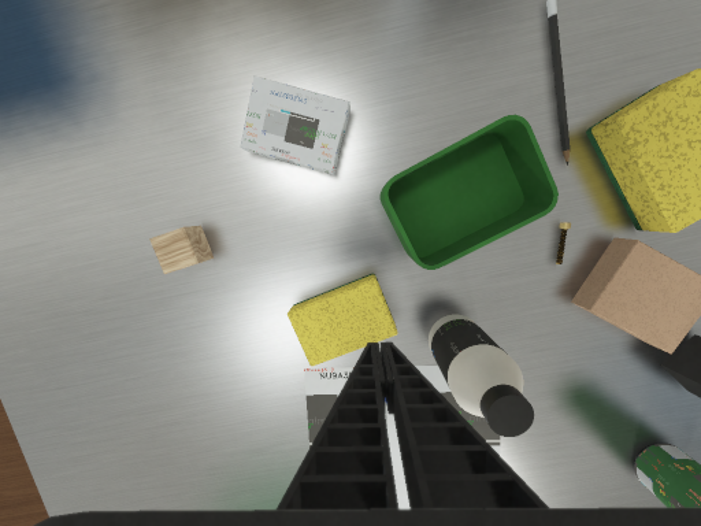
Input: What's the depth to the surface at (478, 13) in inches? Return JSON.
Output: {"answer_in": 11.2}
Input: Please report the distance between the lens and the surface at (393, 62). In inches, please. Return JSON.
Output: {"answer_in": 11.5}
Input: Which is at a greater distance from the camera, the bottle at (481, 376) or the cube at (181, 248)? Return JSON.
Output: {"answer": "cube"}
